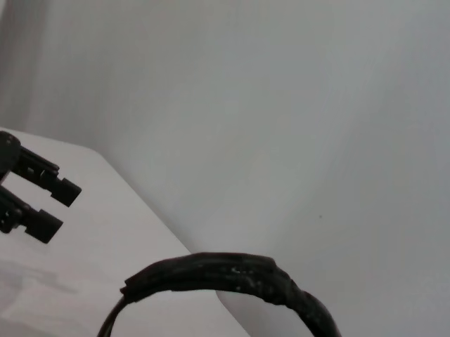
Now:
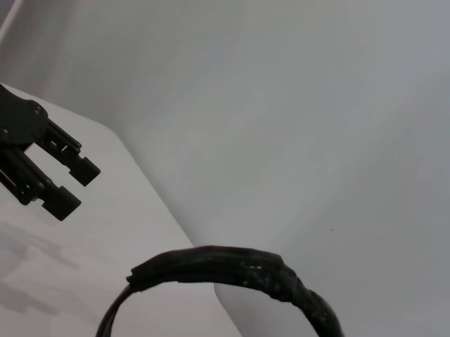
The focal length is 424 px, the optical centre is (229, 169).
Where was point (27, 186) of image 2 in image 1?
[7, 214]
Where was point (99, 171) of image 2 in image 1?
[80, 190]
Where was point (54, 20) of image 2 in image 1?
[25, 51]
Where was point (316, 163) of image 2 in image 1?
[298, 154]
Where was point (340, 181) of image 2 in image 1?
[324, 168]
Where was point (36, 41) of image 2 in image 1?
[10, 75]
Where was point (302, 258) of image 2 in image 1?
[298, 249]
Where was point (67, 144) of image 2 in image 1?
[44, 169]
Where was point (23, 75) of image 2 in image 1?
[2, 110]
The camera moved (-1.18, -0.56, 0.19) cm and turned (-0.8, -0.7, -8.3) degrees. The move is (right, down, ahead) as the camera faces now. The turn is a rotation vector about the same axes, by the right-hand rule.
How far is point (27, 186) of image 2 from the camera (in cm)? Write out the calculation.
Match in image 1: (7, 214)
Lens distortion: small
Without the rotation = (7, 214) rotated by (0.8, 0.7, 8.3) degrees = (10, 176)
Parallax in x = 10 − 27 = -17 px
Pixels from centre = 10 − 229 = -219 px
Depth = (focal length × move right − pixels from centre × move ahead) / parallax = (424 × (-1.18) − (-219) × 0.19) / (-17) = (-500.32 − (-41.61)) / (-17) = -458.71 / (-17) = 27.0 cm
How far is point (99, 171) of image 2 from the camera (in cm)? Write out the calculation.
Match in image 1: (80, 190)
Lens distortion: small
Without the rotation = (80, 190) rotated by (0.8, 0.7, 8.3) degrees = (85, 163)
Parallax in x = 85 − 99 = -14 px
Pixels from centre = 85 − 229 = -144 px
Depth = (focal length × move right − pixels from centre × move ahead) / parallax = (424 × (-1.18) − (-144) × 0.19) / (-14) = (-500.32 − (-27.36)) / (-14) = -472.96 / (-14) = 33.8 cm
